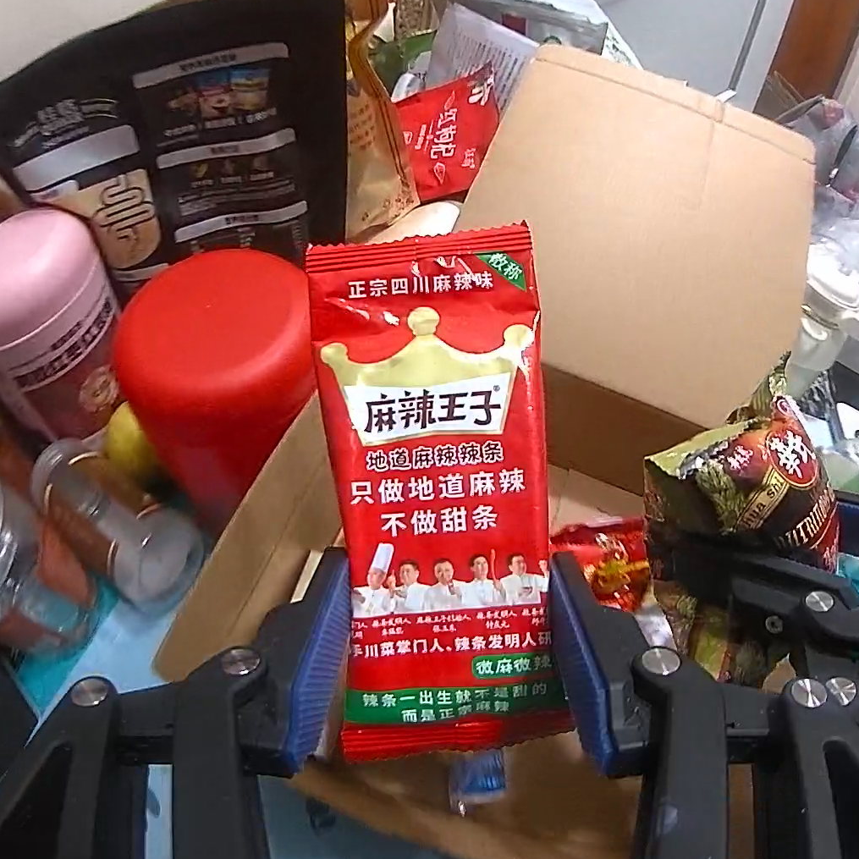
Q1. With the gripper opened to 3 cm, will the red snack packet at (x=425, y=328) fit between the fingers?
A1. no

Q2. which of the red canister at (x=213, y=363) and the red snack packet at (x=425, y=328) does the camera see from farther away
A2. the red canister

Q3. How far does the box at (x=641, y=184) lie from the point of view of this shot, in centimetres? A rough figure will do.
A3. 29 cm

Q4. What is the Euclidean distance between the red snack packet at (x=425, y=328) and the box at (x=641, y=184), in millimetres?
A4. 248 mm

